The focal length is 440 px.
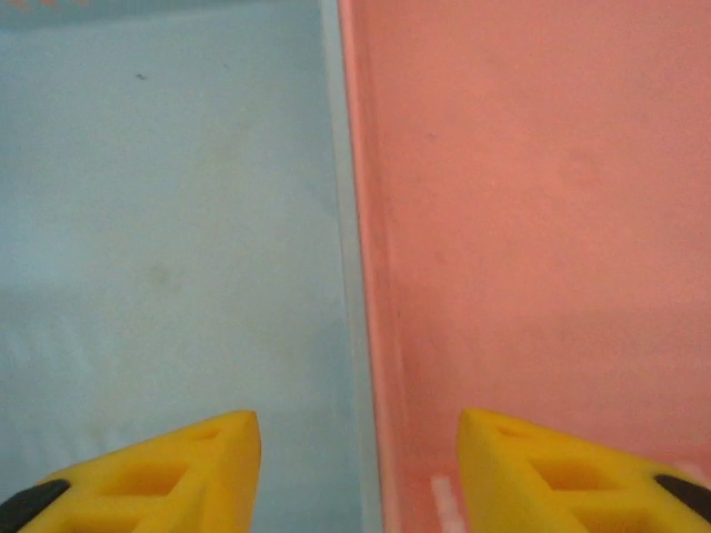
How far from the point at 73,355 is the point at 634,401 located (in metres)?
0.275

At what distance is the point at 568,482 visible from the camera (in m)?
0.072

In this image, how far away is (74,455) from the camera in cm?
21.6

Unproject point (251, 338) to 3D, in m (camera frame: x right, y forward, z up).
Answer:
(-0.048, 0.213, -0.034)

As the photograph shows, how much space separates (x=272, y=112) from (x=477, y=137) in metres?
0.101

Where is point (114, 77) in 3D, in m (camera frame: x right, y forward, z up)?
(-0.122, 0.225, 0.099)

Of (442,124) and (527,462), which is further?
(442,124)

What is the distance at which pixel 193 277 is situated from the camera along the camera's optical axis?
21.7cm

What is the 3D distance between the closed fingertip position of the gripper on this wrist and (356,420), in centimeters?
11.7

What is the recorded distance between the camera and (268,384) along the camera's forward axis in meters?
0.211

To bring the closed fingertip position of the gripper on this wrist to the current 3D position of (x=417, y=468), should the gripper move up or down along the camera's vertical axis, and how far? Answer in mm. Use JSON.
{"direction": "down", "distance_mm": 60}

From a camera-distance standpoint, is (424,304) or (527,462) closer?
(527,462)

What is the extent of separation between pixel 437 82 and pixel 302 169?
0.079m

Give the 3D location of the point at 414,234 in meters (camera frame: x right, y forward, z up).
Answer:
(0.031, 0.213, 0.016)

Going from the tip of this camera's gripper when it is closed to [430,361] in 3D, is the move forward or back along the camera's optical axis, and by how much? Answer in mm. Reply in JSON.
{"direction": "forward", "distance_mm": 116}

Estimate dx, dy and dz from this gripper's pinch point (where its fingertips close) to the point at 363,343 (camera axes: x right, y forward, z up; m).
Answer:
(0.003, 0.038, 0.012)

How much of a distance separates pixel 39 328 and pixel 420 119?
0.221 metres

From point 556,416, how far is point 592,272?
7.0 centimetres

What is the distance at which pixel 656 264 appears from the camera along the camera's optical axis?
0.666 feet

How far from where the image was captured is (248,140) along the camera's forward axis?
21.7 cm

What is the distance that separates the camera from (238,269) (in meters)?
0.215

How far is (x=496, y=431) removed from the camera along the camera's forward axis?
0.256ft

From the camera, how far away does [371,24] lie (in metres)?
0.217

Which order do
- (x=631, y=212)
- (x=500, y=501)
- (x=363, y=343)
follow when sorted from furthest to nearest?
(x=631, y=212) → (x=363, y=343) → (x=500, y=501)

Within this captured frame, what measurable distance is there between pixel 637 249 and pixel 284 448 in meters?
0.192

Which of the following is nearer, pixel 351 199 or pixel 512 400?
pixel 351 199

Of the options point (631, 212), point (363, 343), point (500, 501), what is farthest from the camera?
point (631, 212)
